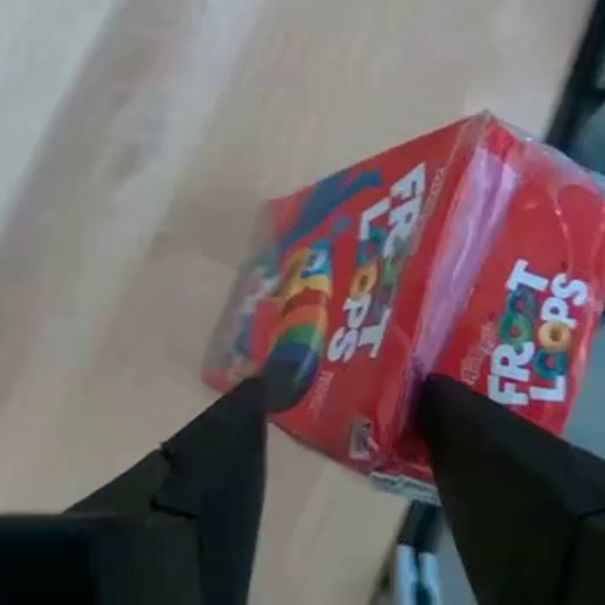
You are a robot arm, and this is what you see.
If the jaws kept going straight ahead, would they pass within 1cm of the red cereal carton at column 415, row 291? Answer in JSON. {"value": false}
